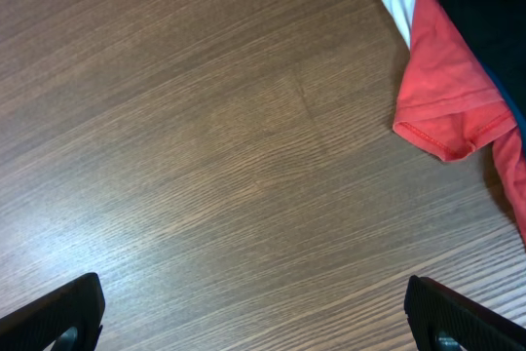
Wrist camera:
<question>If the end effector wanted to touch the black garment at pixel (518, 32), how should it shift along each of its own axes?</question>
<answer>right 22.5 cm, up 7.0 cm, forward 23.2 cm</answer>
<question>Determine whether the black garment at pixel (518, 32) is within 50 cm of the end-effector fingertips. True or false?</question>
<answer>true</answer>
